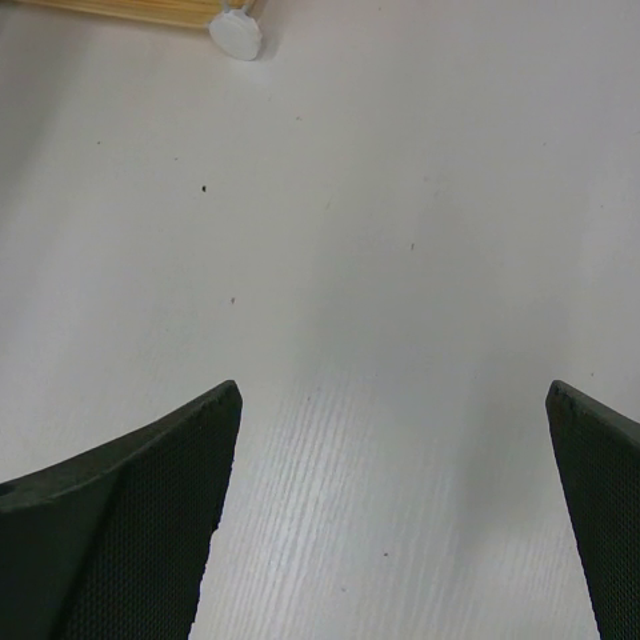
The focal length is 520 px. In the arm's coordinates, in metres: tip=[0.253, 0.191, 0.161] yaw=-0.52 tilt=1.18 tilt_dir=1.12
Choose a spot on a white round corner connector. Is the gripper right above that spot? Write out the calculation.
White round corner connector: at (235, 32)
Going straight down, the gripper lands at: (436, 438)
Error right in the picture ≈ -0.131 m
Error up in the picture ≈ 0.277 m
Picture right, in the arm's axes = (cos(yaw), sin(yaw)) = (cos(-0.52), sin(-0.52)) = (0.868, -0.497)
Picture up, in the arm's axes = (-sin(yaw), cos(yaw)) = (0.497, 0.868)
Move = error right × picture right + error up × picture up = -0.131 × (0.868, -0.497) + 0.277 × (0.497, 0.868) = (0.024, 0.306) m
Goal = tip + move = (0.253, 0.191) + (0.024, 0.306) = (0.277, 0.497) m
Length of the move = √(0.024² + 0.306²) = 0.307 m
Lined up (within 0.02 m)? 0.307 ≥ 0.02, so no
